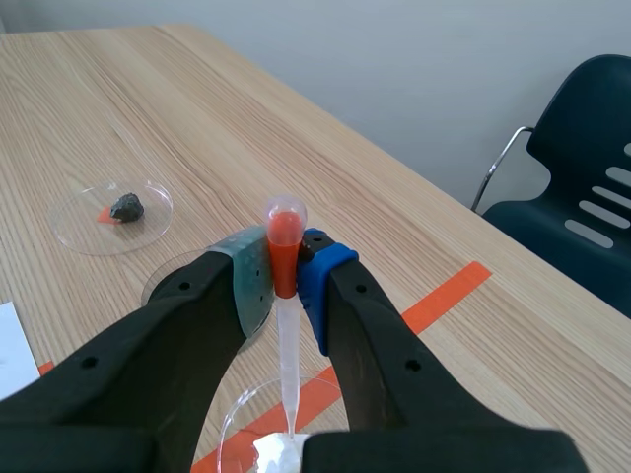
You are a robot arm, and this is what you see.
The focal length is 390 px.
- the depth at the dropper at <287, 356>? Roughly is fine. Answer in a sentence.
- I'd estimate 5 inches.
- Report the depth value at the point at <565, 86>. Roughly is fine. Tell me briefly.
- Somewhere near 29 inches.
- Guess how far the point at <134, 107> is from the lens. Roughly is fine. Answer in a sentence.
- Its depth is about 18 inches.
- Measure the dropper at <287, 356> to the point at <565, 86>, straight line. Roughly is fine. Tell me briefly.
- About 33 inches.
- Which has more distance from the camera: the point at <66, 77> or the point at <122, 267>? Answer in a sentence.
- The point at <66, 77> is further away.
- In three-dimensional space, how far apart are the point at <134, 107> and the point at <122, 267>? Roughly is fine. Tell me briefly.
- Roughly 10 inches.
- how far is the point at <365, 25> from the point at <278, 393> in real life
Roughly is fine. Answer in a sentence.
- I get 33 inches.
